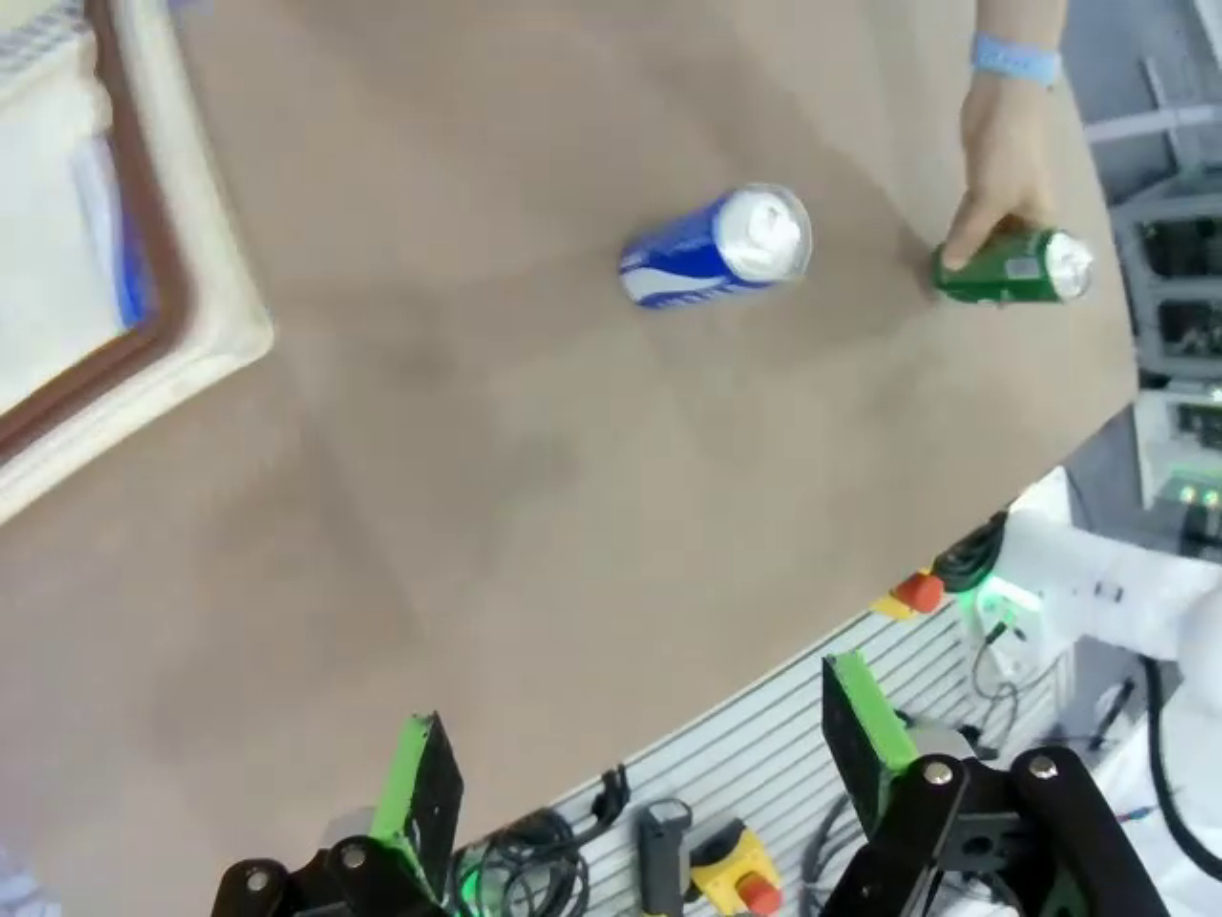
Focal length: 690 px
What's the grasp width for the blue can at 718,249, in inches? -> That'd be about 1.7 in.
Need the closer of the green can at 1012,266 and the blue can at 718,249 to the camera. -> That's the blue can.
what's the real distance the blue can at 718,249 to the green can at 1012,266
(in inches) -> Best guess: 10.3 in.
